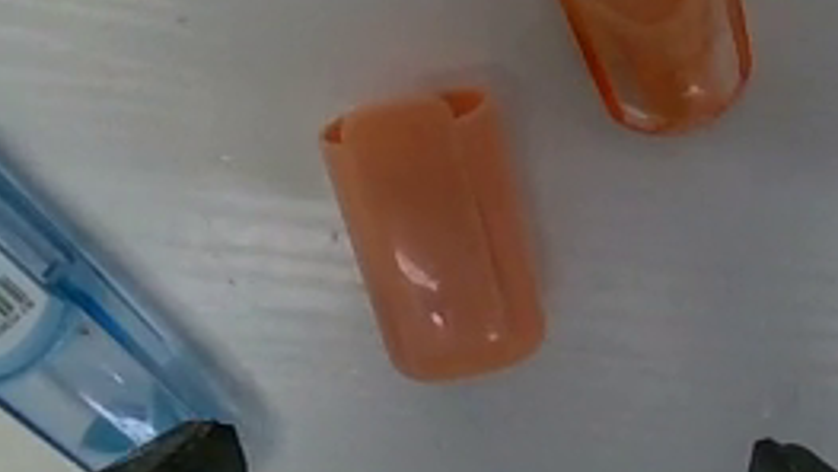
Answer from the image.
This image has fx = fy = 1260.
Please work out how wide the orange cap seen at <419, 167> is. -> It's about 0.9 in across.
